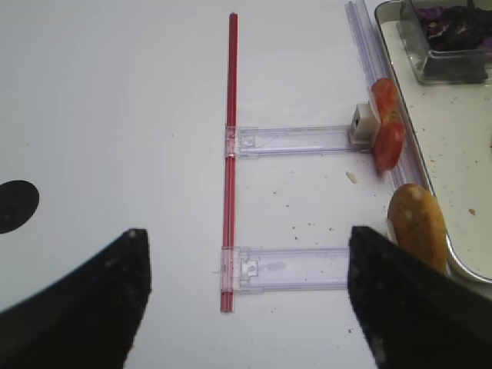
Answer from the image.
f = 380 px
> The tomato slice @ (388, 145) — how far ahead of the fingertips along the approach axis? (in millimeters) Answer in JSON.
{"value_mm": 219}
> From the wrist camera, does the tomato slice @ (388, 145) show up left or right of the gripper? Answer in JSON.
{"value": "right"}
